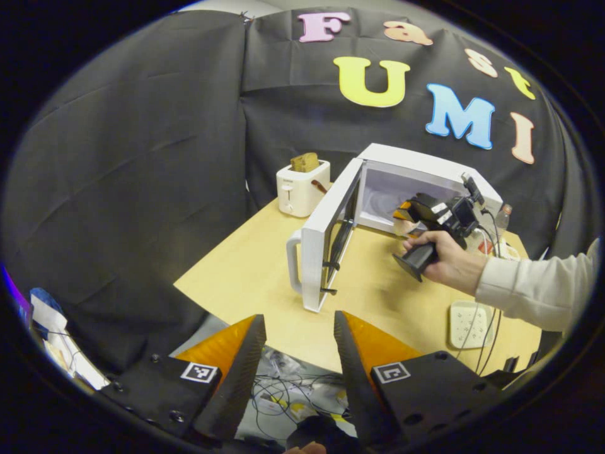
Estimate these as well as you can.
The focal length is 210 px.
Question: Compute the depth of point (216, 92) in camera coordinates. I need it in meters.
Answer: About 0.663m.

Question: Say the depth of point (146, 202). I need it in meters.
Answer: Looks like 0.610m.

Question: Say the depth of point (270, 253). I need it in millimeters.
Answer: Its depth is about 575mm.

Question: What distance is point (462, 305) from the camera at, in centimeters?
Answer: Its depth is about 36.9cm.

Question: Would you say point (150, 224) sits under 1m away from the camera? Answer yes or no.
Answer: Yes.

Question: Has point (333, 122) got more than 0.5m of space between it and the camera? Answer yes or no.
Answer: Yes.

